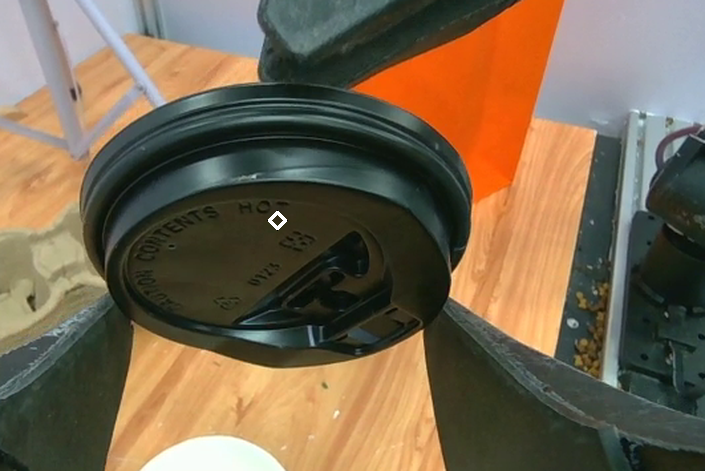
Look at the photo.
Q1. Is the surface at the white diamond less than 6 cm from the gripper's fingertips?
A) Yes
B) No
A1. A

